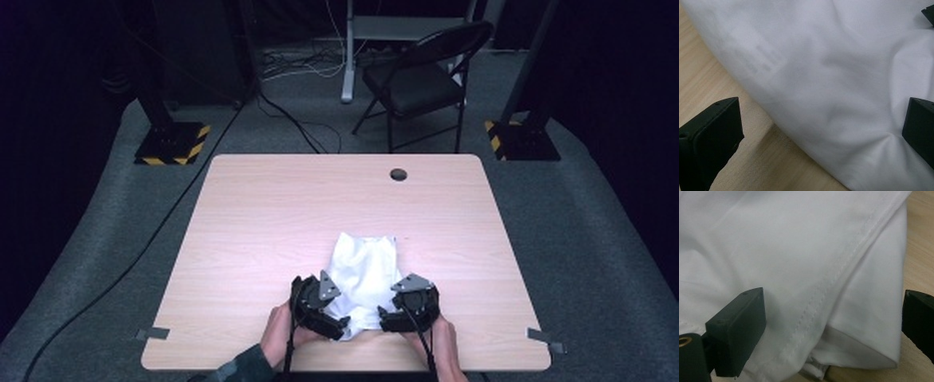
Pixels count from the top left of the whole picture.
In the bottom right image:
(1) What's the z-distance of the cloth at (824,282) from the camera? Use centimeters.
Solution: It's 9.4 centimeters away.
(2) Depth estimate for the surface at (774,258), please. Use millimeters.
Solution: Roughly 104 millimeters from the viewpoint.
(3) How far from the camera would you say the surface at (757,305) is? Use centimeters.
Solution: Roughly 8.1 centimeters from the viewpoint.
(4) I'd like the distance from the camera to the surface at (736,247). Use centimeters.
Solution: The camera is 11.0 centimeters from the surface at (736,247).
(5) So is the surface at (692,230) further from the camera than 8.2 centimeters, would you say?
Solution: yes
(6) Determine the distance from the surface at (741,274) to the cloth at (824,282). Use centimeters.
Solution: Close to 4.8 centimeters.
